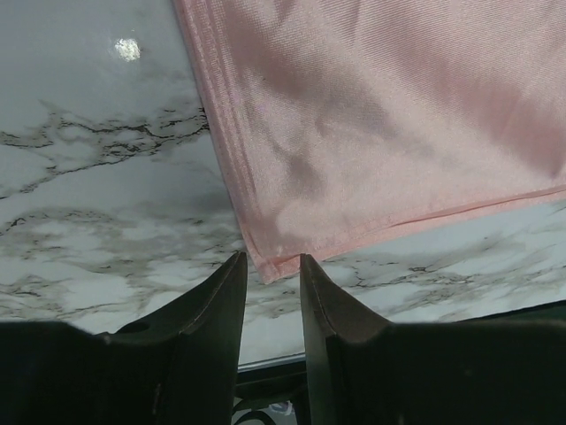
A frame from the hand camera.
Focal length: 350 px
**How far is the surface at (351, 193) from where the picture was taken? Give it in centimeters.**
16.8 centimeters

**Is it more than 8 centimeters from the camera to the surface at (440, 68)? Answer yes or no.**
Yes

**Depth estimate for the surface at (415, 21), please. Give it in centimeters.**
11.4 centimeters

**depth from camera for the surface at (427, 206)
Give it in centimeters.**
18.7 centimeters

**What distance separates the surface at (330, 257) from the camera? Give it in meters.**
0.203 meters

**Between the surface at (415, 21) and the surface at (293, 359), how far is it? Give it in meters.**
0.271 meters

